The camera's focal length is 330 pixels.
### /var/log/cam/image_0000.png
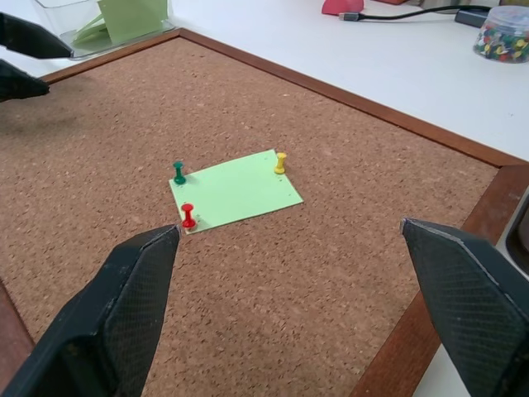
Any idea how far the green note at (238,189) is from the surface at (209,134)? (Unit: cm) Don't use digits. six centimetres
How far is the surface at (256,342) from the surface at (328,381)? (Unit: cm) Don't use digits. three centimetres
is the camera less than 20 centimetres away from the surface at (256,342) yes
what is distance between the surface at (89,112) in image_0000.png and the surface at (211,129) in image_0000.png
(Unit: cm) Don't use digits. eleven centimetres
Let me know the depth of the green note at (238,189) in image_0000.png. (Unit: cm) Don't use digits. twenty-one centimetres
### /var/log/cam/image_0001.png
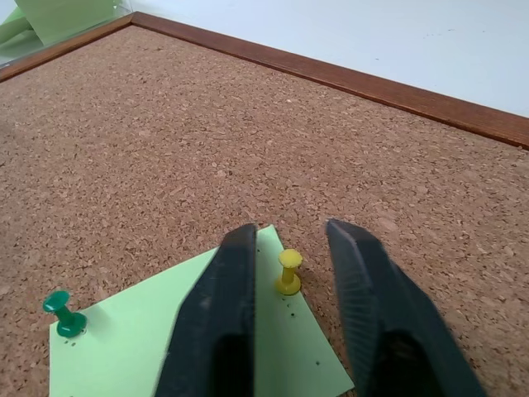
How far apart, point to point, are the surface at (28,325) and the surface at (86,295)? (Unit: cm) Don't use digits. two centimetres
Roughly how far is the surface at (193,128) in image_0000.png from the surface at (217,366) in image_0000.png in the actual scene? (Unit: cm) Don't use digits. eighteen centimetres
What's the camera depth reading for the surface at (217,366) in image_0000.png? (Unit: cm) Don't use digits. fourteen centimetres
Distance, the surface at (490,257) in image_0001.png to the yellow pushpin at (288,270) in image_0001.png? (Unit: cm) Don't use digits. six centimetres
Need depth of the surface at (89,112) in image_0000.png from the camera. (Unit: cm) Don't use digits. twenty-eight centimetres
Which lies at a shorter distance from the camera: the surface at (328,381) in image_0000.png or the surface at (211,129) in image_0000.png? the surface at (328,381) in image_0000.png
